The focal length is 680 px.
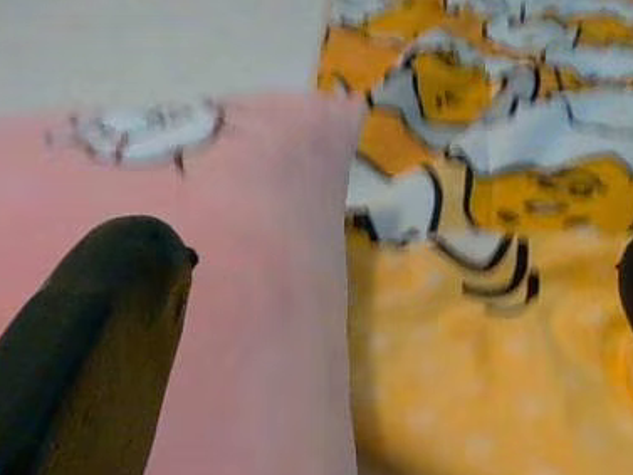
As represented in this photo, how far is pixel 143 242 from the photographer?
3.70 inches

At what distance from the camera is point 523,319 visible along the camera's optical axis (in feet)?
1.060

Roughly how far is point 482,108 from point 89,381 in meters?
0.524

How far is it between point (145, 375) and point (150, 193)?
20.4cm

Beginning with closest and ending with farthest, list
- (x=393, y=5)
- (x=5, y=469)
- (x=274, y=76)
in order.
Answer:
(x=5, y=469)
(x=274, y=76)
(x=393, y=5)

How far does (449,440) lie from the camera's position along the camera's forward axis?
281 mm

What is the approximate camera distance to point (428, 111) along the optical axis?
544 millimetres

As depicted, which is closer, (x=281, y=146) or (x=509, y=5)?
(x=281, y=146)

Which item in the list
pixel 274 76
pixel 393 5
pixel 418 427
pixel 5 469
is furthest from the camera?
pixel 393 5

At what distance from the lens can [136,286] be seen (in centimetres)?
8.4

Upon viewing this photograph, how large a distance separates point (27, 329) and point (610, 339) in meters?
0.283

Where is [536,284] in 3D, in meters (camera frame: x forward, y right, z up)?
(0.345, 0.112, -0.024)

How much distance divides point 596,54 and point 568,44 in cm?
3.6

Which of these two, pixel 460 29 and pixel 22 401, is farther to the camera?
pixel 460 29

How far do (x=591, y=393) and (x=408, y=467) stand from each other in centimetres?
8.1

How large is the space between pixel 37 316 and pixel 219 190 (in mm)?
208

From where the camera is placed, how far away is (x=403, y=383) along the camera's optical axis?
0.309 metres

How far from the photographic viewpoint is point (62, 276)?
3.31 inches

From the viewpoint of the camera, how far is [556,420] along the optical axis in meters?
0.272

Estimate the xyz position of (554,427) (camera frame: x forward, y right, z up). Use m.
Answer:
(0.270, 0.094, -0.075)

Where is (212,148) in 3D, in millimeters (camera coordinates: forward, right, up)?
(303, -46, 39)

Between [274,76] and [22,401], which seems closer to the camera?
[22,401]

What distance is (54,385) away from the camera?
2.55 inches
